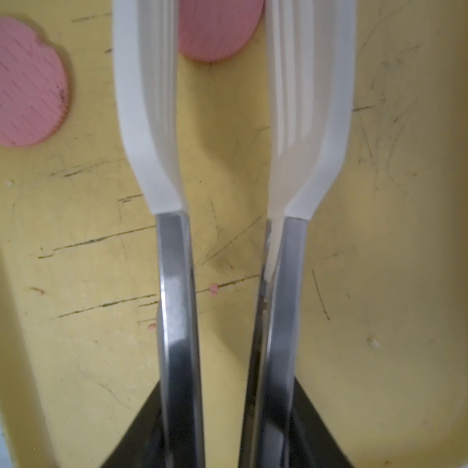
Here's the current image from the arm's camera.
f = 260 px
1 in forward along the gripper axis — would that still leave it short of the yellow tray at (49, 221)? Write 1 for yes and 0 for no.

1

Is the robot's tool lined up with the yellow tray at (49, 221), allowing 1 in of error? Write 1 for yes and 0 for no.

0

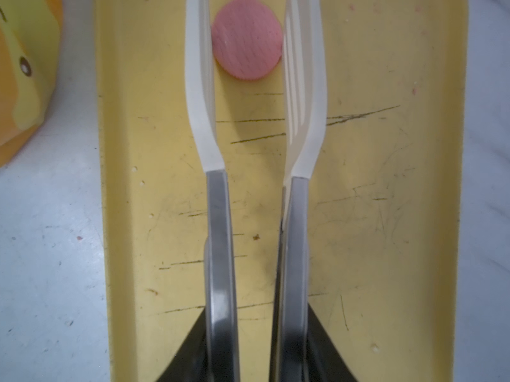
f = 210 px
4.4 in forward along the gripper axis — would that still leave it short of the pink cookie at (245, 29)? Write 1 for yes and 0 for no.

0

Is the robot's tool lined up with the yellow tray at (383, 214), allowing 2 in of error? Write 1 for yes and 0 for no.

0

